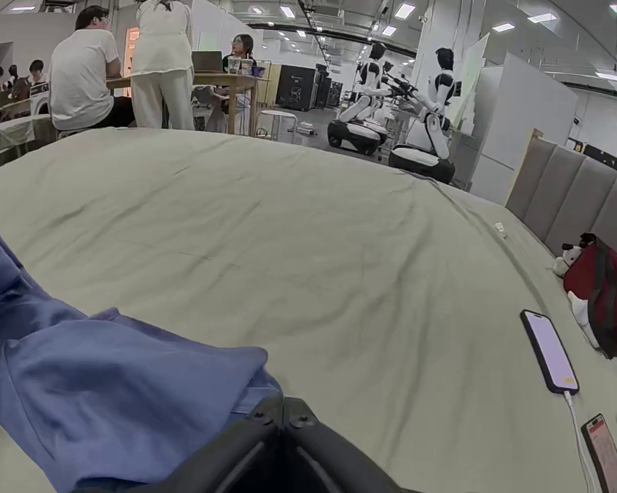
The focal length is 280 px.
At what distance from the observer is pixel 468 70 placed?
271.8 cm

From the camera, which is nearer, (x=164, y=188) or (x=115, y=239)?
(x=115, y=239)

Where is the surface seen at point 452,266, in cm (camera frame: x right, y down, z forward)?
(25.6, 2.9, 45.2)

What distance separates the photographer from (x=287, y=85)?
6.483 metres

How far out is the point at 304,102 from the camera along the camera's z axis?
6608mm

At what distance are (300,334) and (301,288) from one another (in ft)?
0.232

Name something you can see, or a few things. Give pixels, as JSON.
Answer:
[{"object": "shirt", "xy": [103, 380]}, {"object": "red bag", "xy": [607, 292]}, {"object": "phone", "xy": [549, 346]}]

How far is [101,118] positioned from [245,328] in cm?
178.2

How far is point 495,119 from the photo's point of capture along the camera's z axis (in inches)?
91.60

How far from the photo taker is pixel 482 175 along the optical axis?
2.657m

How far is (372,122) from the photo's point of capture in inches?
150.84

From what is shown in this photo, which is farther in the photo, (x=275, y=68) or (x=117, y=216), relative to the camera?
(x=275, y=68)

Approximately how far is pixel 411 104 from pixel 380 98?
499 mm

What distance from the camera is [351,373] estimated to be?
23.4 cm

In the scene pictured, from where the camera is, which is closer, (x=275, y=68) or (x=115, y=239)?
(x=115, y=239)

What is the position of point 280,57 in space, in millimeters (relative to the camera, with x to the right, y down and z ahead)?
(-636, -5052, 6343)

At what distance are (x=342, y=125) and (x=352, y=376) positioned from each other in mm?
3647

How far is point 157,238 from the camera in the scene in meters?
0.351
